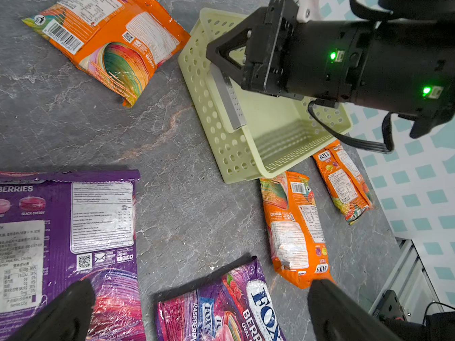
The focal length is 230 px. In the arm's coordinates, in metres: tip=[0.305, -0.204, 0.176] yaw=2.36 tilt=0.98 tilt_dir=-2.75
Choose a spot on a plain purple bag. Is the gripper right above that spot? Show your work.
Plain purple bag: pixel (51, 240)
Going straight down, the gripper lands at: (118, 280)
Error right in the image: about -0.059 m
Error up in the image: about 0.030 m
Image right, in the arm's axes = (cos(yaw), sin(yaw)) = (cos(2.36), sin(2.36)) = (-0.710, 0.704)
Image up, in the arm's axes = (-sin(yaw), cos(yaw)) = (-0.704, -0.710)
Move = error right * image right + error up * image up = -0.059 * (-0.710, 0.704) + 0.030 * (-0.704, -0.710) = (0.021, -0.063) m
Target = tip + move = (0.305, -0.204) + (0.021, -0.063) = (0.326, -0.267) m
Distance to move = sqrt(0.021^2 + (-0.063)^2) = 0.066 m
Lined up (within 0.02 m)? 0.066 >= 0.02, so no
